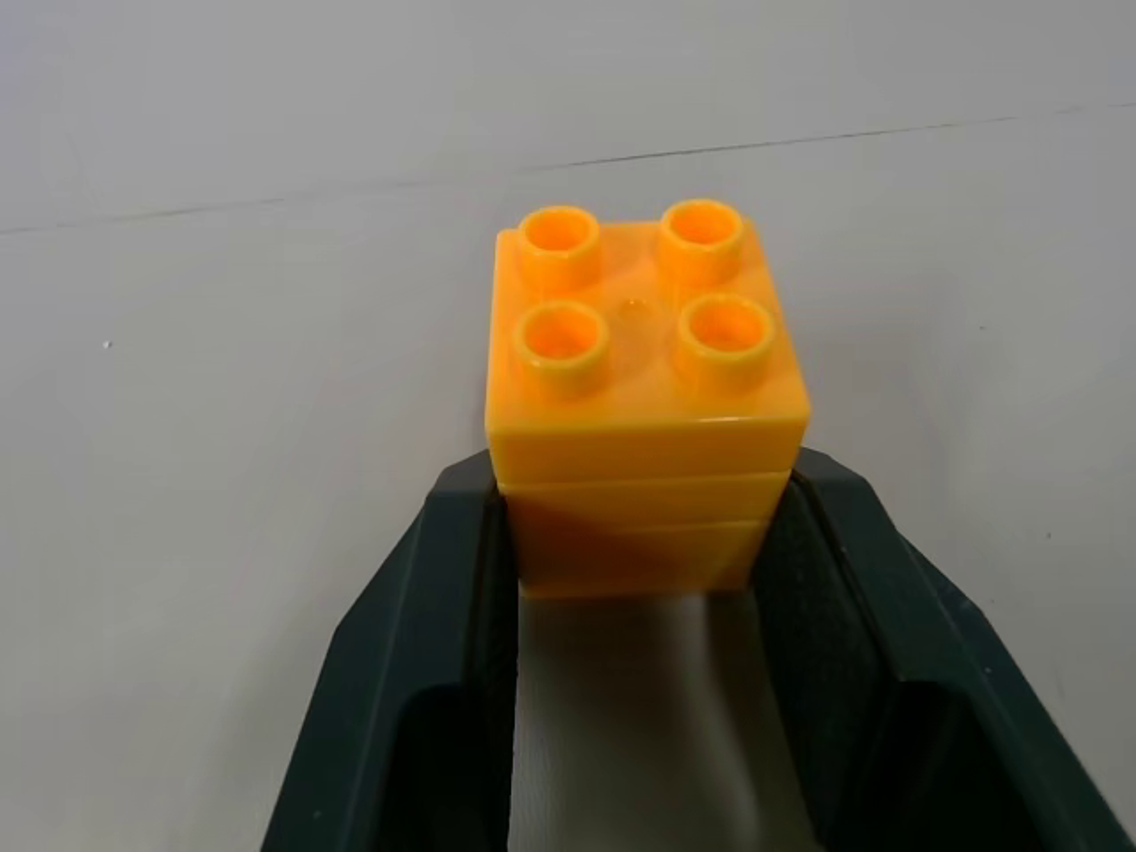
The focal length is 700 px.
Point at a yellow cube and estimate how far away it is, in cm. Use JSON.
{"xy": [646, 400], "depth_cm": 6.9}
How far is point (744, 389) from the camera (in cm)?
6.8
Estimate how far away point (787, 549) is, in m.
0.076
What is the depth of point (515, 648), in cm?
8.1
